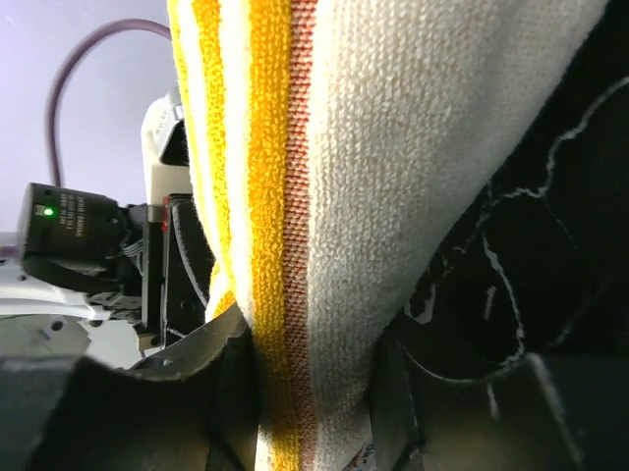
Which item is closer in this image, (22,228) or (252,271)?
(252,271)

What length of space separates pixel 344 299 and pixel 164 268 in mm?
171

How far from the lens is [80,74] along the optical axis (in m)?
0.571

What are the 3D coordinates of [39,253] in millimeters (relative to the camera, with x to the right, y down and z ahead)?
(-176, 9, 240)

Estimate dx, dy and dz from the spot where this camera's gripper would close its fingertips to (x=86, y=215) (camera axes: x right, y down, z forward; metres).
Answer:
(-0.153, -0.036, 0.106)

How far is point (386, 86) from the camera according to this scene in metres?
0.068

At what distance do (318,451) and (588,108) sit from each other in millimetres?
115

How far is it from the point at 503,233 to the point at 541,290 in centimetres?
2.1

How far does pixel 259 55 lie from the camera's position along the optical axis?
2.79 inches

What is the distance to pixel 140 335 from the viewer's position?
0.235 m

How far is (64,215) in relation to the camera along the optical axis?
9.69 inches

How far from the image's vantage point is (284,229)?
0.271 ft

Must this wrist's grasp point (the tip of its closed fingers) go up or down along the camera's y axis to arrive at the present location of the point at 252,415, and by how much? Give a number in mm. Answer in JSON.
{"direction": "down", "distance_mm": 27}

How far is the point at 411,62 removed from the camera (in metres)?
0.066

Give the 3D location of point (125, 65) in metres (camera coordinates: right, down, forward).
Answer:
(-0.295, -0.267, 0.581)

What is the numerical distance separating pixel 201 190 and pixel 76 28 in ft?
1.993

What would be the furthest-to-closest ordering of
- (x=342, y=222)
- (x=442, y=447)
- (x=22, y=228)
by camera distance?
(x=22, y=228)
(x=342, y=222)
(x=442, y=447)

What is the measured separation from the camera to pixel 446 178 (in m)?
0.078

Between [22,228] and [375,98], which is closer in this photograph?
[375,98]

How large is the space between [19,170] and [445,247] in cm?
74.0

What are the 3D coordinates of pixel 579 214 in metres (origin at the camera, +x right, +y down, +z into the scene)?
(0.065, -0.006, 0.095)

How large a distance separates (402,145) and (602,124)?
0.055 m

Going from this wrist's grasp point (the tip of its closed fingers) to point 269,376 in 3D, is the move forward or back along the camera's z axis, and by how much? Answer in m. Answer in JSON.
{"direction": "back", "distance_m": 0.049}

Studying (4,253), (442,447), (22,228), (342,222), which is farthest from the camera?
(4,253)

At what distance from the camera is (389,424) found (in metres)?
0.084

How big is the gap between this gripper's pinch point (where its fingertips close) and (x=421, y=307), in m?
0.043
